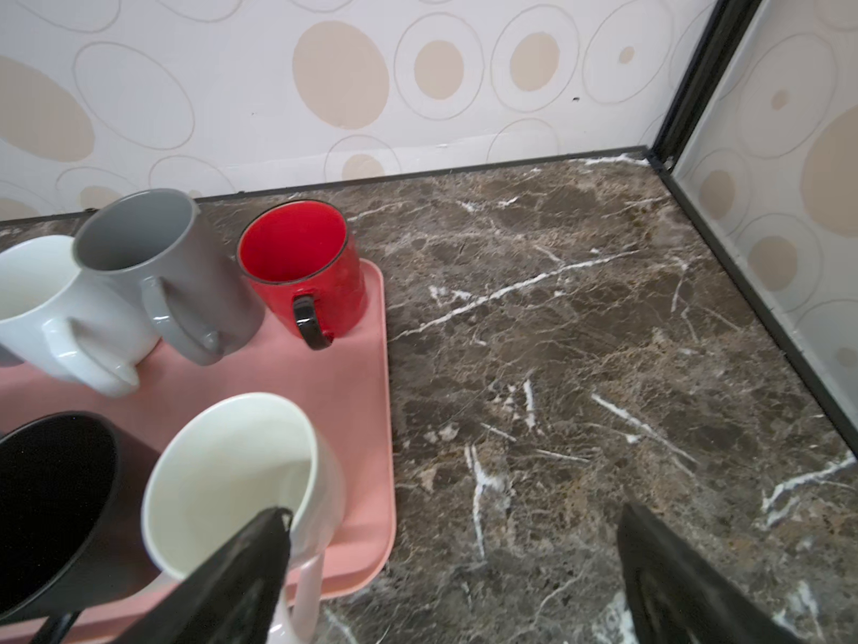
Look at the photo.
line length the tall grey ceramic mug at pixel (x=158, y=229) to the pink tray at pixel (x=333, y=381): 177 millimeters.
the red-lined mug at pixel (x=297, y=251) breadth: 80 millimeters.
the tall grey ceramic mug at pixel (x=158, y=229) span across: 69 millimeters.
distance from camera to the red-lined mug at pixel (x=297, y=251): 332 millimeters.
